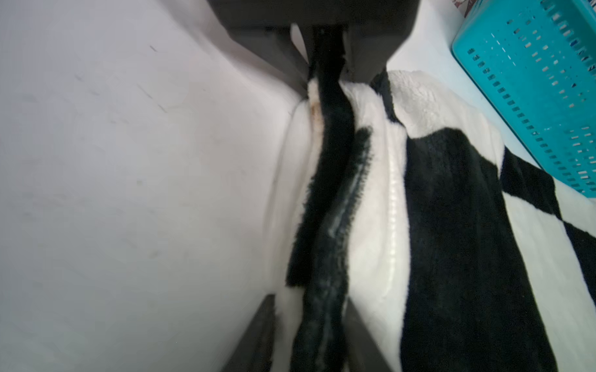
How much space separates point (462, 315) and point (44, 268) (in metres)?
0.181

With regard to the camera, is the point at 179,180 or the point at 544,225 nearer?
the point at 179,180

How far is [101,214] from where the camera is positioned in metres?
0.082

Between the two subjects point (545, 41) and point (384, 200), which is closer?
point (384, 200)

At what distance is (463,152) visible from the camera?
0.149 m

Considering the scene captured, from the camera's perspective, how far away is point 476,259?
0.135 meters

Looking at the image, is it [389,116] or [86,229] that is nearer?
[86,229]

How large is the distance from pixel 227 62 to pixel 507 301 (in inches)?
8.85

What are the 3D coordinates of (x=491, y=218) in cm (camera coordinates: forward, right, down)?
(15.6, 14.0, 2.2)

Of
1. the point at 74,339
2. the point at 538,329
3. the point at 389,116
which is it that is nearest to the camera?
the point at 74,339

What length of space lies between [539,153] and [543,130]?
3.6cm

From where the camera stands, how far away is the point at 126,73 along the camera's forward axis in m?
0.098

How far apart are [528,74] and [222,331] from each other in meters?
0.404

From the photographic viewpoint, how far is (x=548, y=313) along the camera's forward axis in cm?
18.3

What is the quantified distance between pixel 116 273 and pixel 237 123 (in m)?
0.076

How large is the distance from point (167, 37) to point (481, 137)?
224mm

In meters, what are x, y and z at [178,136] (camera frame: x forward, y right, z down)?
(0.100, -0.054, -0.021)

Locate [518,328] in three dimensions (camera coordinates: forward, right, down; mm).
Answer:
(141, 144, 87)

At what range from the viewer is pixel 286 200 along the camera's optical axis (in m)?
0.113

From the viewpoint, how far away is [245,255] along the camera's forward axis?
0.100 metres

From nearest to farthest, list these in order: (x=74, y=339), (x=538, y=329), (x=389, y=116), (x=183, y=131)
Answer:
(x=74, y=339), (x=183, y=131), (x=389, y=116), (x=538, y=329)

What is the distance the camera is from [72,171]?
8.2 cm

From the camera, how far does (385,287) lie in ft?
0.308
